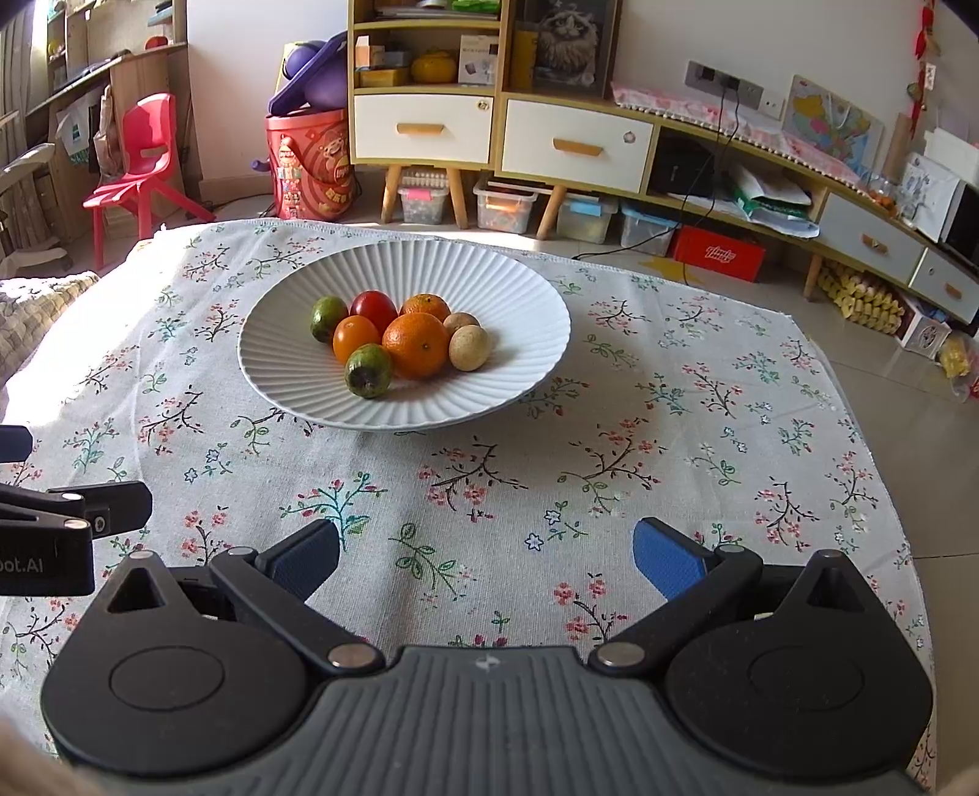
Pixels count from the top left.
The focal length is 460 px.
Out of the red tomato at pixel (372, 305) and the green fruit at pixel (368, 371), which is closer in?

green fruit

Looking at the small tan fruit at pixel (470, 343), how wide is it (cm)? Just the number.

2.4

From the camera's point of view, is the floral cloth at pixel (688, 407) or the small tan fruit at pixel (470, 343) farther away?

floral cloth

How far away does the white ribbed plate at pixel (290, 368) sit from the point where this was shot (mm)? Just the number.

253

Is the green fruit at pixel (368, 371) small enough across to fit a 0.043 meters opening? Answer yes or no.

Yes.

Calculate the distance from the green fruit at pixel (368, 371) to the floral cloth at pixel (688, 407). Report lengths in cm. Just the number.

21.4

